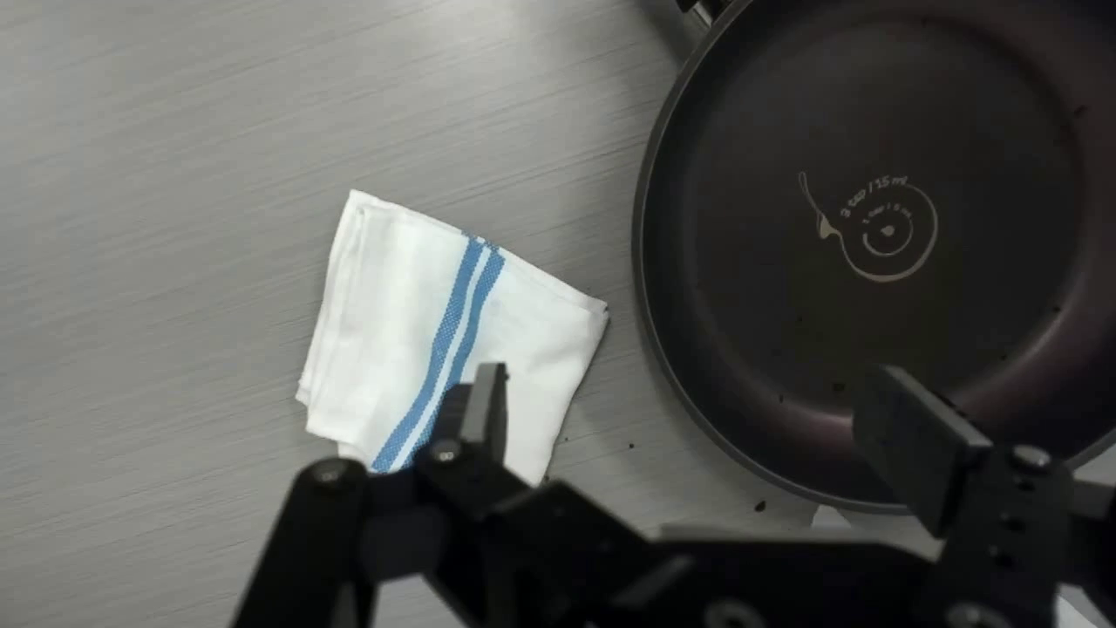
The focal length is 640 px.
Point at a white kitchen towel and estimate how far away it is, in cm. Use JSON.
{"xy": [439, 306], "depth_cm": 37.7}
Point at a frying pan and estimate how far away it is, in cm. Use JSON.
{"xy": [874, 225], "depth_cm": 37.9}
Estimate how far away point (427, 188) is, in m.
0.379
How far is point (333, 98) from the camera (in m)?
0.368
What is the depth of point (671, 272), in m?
0.374
